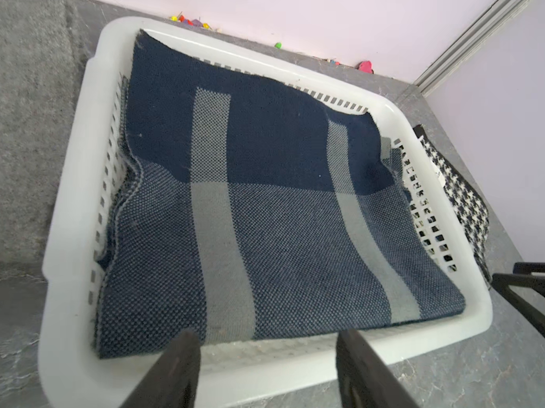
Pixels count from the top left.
Q: Tell me by how much the point at (198, 86) is farther from the camera than the point at (309, 366). Measure in inches.
A: 2.9 in
Q: camera to the point at (137, 399) distance pls
Measure in inches.
A: 2.5 in
Q: Assess if the point at (131, 292) is at a larger distance from the camera than the scarf at (251, 206). Reply YES or NO.
A: NO
Q: From where this photo was taken, how far away is the point at (246, 115) (inches)?
A: 9.9 in
Q: distance camera the point at (214, 11)
Measure in inches.
A: 16.8 in
